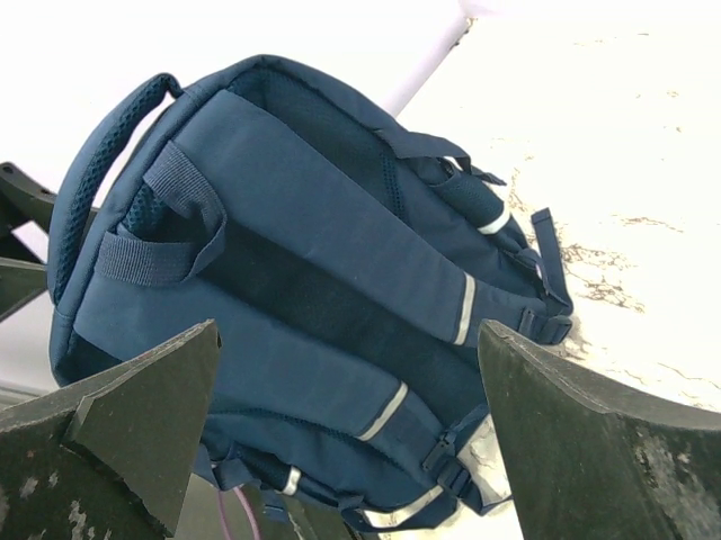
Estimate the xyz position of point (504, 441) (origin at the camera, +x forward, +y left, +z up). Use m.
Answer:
(0.122, -0.039, -0.047)

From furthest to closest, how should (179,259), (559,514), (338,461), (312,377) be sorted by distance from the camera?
(338,461) > (312,377) > (179,259) > (559,514)

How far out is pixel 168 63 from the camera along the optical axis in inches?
25.12

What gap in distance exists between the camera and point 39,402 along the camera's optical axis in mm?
84

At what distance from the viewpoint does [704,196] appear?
45.3cm

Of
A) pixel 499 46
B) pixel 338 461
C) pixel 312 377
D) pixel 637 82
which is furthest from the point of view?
pixel 499 46

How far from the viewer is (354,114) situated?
1.036ft

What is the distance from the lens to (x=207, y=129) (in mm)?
250

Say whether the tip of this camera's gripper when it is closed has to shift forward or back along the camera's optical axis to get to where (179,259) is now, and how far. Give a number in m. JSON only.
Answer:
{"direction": "forward", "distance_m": 0.109}

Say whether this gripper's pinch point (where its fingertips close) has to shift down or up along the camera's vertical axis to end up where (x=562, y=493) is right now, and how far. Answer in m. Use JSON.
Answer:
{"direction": "down", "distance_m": 0.023}

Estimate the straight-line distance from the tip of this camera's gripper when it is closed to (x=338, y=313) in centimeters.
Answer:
19.2

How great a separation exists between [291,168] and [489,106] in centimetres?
52.8

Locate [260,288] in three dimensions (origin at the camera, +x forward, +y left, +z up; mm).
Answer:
(307, 72, -11)

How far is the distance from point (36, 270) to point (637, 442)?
1.120 ft

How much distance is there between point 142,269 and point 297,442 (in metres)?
0.19

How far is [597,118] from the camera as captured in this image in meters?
0.57

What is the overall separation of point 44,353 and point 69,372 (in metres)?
0.59

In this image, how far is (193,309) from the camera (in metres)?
0.27

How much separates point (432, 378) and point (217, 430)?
0.614 ft

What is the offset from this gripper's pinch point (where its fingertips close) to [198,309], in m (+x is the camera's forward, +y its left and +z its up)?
(0.123, 0.096, -0.003)

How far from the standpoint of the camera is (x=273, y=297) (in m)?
0.31

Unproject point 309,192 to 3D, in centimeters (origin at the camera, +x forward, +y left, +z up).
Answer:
(27.8, 3.5, 5.1)

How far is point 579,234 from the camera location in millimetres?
517

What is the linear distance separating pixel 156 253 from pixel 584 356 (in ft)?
1.37

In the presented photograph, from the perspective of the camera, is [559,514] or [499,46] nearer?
[559,514]

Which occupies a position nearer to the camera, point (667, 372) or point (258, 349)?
point (258, 349)
